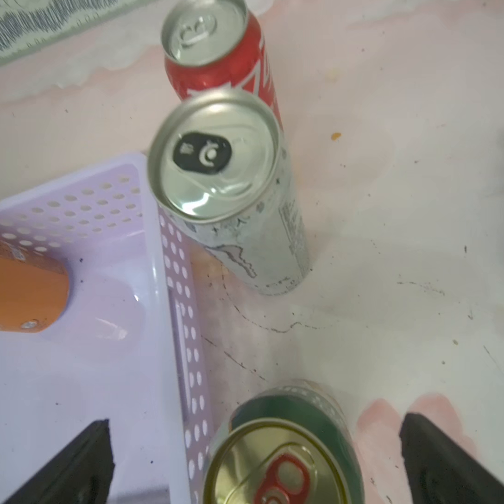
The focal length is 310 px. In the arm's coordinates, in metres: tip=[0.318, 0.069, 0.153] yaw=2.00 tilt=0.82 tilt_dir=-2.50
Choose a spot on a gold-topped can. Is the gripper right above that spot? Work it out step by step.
Gold-topped can: at (284, 486)
Spot straight below the gripper: (271, 423)
Error right in the image: about 0.005 m
Error up in the image: about -0.020 m
Image right, in the arm's axes = (cos(yaw), sin(yaw)) = (cos(2.00), sin(2.00)) = (-0.416, 0.909)
Image up, in the arm's axes = (-sin(yaw), cos(yaw)) = (-0.909, -0.416)
Move = error right * image right + error up * image up = 0.005 * (-0.416, 0.909) + (-0.020) * (-0.909, -0.416) = (0.016, 0.013) m
Goal = tip + move = (0.318, 0.069) + (0.016, 0.013) = (0.334, 0.082) m
Distance to move = sqrt(0.016^2 + 0.013^2) = 0.021 m
Lined up (within 0.02 m)? 0.021 >= 0.02, so no
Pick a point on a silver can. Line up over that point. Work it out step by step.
Silver can: at (219, 173)
Spot straight below the gripper: (271, 423)
Error right in the image: about -0.013 m
Error up in the image: about 0.083 m
Image right, in the arm's axes = (cos(yaw), sin(yaw)) = (cos(2.00), sin(2.00)) = (-0.416, 0.909)
Image up, in the arm's axes = (-sin(yaw), cos(yaw)) = (-0.909, -0.416)
Move = error right * image right + error up * image up = -0.013 * (-0.416, 0.909) + 0.083 * (-0.909, -0.416) = (-0.070, -0.046) m
Goal = tip + move = (0.318, 0.069) + (-0.070, -0.046) = (0.248, 0.023) m
Distance to move = sqrt((-0.070)^2 + (-0.046)^2) = 0.084 m
Lined up already (within 0.02 m)? 0.084 >= 0.02, so no
